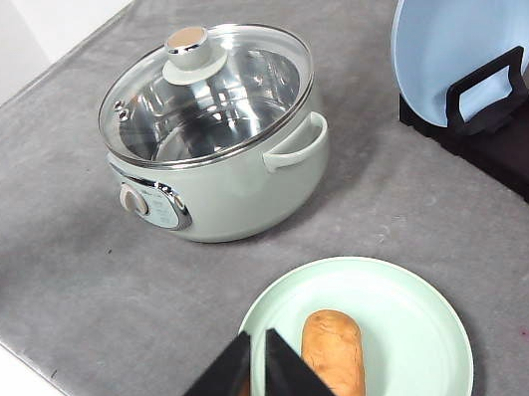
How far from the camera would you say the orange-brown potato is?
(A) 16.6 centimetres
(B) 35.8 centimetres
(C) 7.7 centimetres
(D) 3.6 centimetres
(B)
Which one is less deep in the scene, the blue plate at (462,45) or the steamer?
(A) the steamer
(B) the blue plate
(A)
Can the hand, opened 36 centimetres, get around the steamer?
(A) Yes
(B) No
(A)
